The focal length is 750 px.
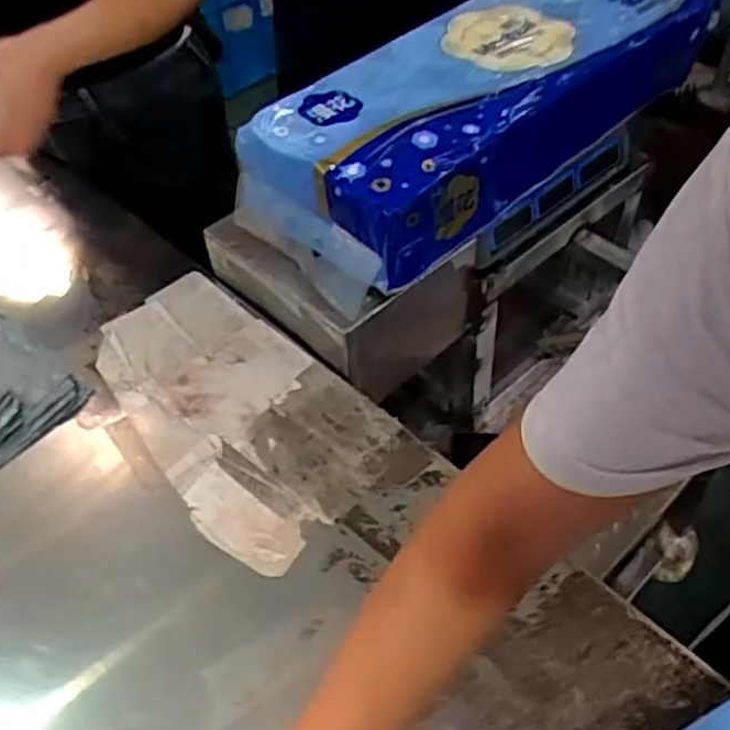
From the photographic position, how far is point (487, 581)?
42.8 cm

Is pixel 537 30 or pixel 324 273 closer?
pixel 324 273

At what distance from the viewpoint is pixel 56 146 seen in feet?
3.399

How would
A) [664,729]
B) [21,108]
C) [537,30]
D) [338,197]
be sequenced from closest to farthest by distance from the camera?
[664,729] < [338,197] < [537,30] < [21,108]

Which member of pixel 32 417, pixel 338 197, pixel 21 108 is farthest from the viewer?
pixel 21 108

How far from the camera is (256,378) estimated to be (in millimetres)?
801

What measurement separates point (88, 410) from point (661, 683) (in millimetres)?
588

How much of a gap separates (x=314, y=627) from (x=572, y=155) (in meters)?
0.617

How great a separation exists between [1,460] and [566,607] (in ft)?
1.811

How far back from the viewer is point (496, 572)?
42.7 centimetres

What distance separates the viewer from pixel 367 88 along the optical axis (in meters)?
0.792

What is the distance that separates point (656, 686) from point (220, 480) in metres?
0.412

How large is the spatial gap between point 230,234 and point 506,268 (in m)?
0.332

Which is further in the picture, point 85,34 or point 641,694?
point 85,34

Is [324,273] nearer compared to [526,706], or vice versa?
[526,706]

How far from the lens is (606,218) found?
1.056m

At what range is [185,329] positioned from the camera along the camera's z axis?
0.868m

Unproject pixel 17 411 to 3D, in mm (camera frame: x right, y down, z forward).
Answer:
(-362, 49, 780)

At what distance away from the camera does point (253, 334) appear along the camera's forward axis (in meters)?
0.857

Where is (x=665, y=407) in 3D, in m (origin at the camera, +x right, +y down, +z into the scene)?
(0.128, 0.018, 0.322)

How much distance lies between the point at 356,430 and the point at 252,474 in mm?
112

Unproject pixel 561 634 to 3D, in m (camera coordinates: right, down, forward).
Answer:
(0.159, 0.219, 0.610)

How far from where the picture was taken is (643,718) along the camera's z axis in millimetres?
565
